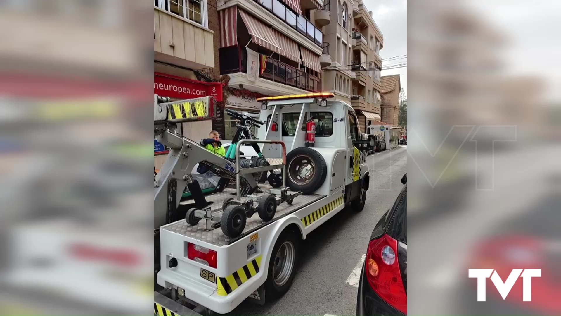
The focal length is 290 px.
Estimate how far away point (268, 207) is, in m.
3.092
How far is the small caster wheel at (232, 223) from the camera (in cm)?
258.2
